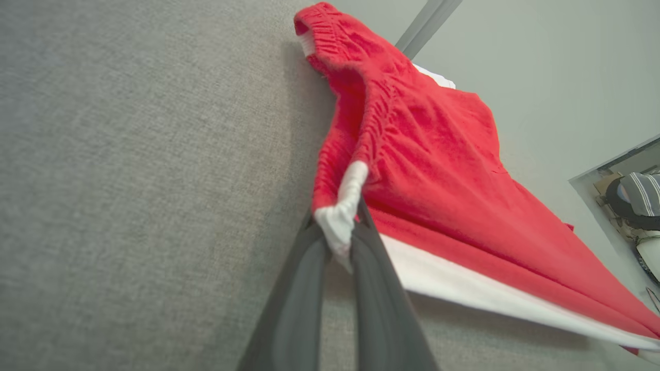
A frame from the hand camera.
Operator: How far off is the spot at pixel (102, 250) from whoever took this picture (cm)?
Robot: I'd say 8.6 cm.
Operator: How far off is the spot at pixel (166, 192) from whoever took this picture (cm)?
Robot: That's 10.4 cm.
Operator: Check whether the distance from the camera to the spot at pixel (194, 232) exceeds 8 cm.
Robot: Yes.
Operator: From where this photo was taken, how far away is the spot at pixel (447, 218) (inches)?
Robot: Its depth is about 5.8 in.
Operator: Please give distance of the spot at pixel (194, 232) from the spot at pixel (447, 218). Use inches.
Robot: 5.3 in
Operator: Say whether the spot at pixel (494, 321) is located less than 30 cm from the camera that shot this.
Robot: Yes.
